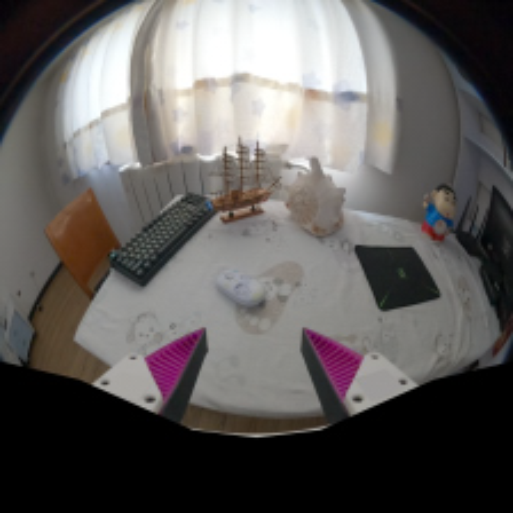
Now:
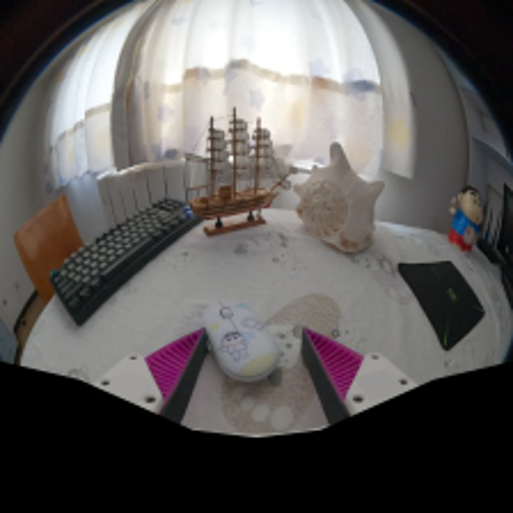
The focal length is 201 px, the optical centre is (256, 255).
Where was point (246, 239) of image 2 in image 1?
[249, 225]
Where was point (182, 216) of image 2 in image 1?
[205, 209]
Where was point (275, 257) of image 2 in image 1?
[268, 238]
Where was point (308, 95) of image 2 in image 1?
[301, 103]
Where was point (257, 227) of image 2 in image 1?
[258, 216]
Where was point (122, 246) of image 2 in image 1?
[167, 232]
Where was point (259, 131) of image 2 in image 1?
[258, 150]
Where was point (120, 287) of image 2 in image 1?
[169, 259]
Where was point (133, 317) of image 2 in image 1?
[182, 276]
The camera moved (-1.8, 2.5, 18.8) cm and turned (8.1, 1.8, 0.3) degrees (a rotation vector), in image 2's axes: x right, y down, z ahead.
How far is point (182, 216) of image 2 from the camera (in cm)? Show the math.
Same point in image 1: (205, 209)
Lens distortion: too large to triangulate
Estimated depth ≈ 38.3 cm
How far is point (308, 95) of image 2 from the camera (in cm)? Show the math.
Same point in image 1: (301, 103)
Lens distortion: too large to triangulate
Estimated depth ≈ 43.4 cm
